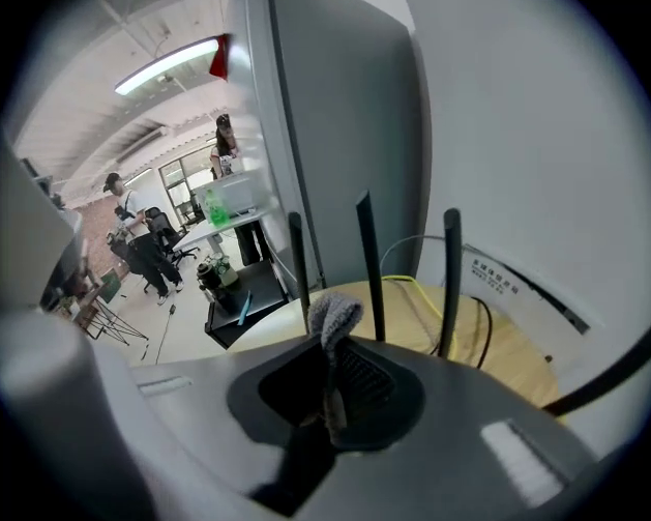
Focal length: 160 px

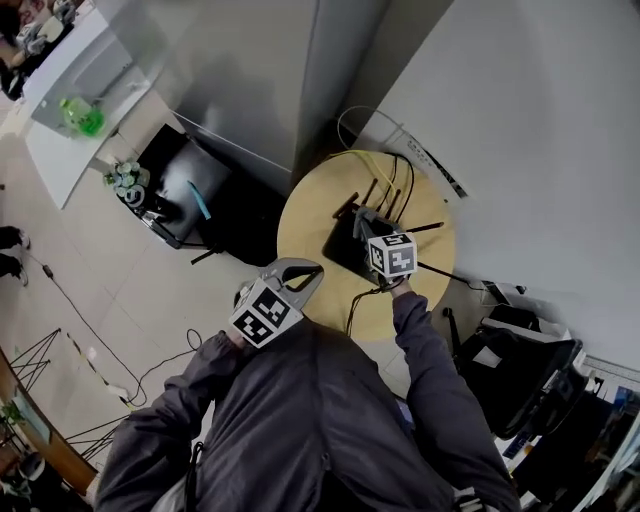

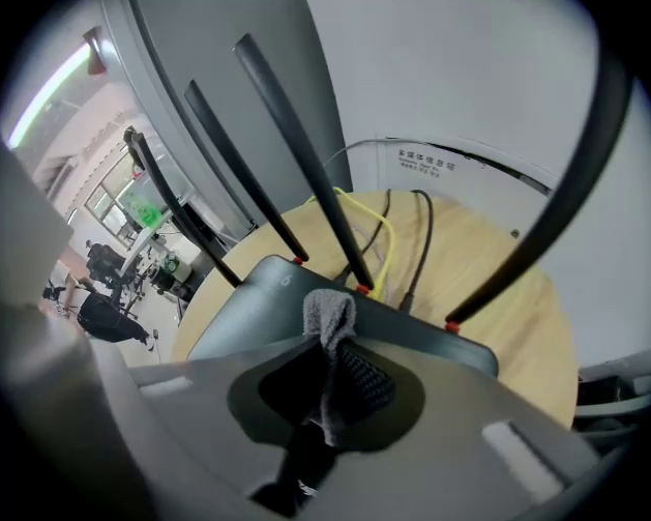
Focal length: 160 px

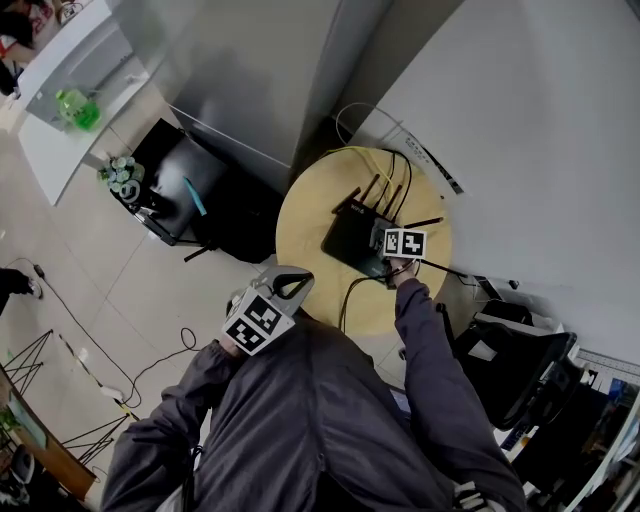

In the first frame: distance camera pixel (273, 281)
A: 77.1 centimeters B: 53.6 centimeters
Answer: A
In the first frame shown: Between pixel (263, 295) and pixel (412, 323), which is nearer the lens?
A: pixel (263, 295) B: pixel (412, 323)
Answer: B
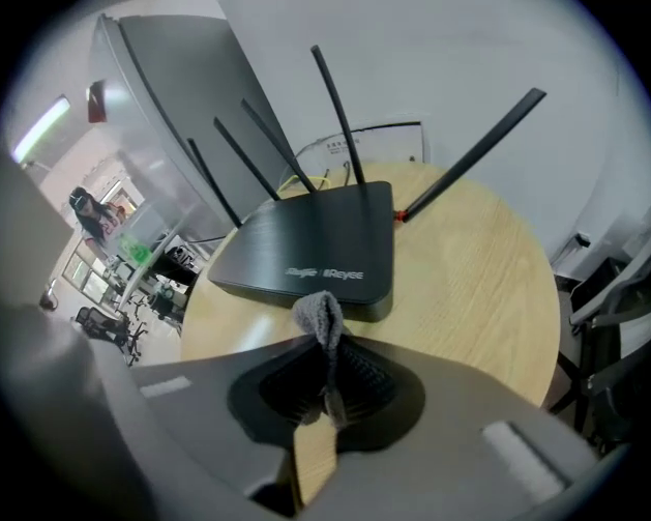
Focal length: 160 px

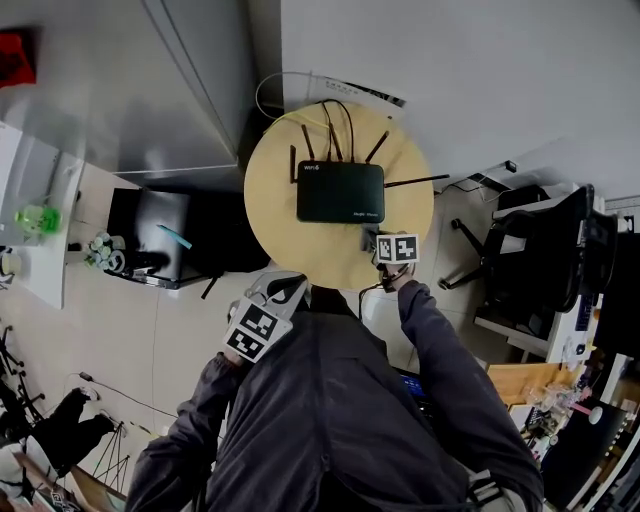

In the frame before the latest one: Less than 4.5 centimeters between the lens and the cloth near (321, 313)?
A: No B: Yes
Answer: A
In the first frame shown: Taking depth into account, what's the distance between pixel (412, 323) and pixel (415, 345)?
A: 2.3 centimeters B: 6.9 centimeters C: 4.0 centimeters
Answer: C
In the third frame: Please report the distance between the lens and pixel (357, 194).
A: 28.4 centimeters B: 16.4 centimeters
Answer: A
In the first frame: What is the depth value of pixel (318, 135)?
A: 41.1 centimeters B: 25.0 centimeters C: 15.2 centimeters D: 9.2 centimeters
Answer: B
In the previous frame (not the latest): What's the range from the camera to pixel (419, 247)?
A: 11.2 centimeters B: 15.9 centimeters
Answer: B
